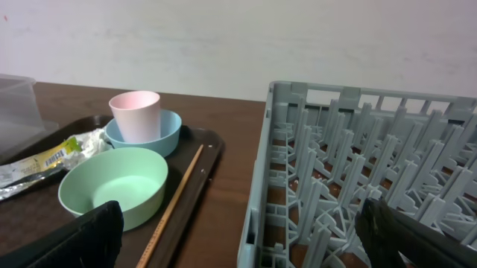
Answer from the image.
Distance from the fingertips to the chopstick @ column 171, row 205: 231 millimetres.
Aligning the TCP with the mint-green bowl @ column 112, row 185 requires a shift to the left.
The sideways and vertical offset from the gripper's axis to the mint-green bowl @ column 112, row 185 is 170 millimetres to the left and 130 millimetres down.
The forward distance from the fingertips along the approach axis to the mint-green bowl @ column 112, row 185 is 194 millimetres.
